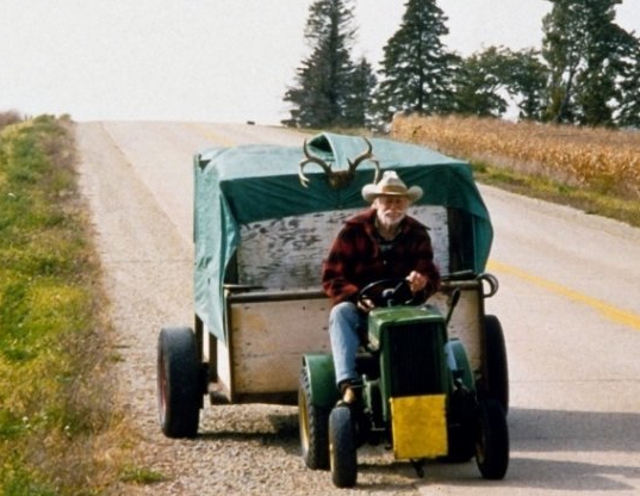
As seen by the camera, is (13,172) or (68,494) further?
(13,172)

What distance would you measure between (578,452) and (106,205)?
21.5 m

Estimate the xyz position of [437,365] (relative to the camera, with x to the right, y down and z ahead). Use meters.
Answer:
(0.67, 0.67, 8.64)

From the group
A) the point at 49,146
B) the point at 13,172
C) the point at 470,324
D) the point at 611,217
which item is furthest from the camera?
the point at 49,146

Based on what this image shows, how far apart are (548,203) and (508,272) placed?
1115 cm

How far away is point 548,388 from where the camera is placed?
1232 centimetres

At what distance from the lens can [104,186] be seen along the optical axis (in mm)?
34665

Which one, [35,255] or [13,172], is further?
[13,172]

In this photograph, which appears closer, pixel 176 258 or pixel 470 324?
pixel 470 324

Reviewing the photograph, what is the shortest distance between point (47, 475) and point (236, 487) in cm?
113

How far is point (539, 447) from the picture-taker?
10.0 metres

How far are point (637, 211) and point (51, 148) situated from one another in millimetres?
22794

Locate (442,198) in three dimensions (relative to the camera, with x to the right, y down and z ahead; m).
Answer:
(0.86, -0.35, 10.61)

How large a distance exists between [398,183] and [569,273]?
12.0 m

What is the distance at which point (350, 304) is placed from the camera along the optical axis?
9.22 m

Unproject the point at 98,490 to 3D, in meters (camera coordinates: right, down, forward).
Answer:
(-1.26, 1.38, 8.65)

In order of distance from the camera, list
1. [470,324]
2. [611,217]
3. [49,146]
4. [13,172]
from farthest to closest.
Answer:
[49,146] > [13,172] > [611,217] > [470,324]

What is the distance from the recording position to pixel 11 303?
16.4 meters

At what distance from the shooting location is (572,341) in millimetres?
14885

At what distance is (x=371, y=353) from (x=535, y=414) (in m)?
2.63

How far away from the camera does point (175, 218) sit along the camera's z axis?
92.3ft

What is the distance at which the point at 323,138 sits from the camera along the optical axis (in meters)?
11.1

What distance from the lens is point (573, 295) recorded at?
18498 mm
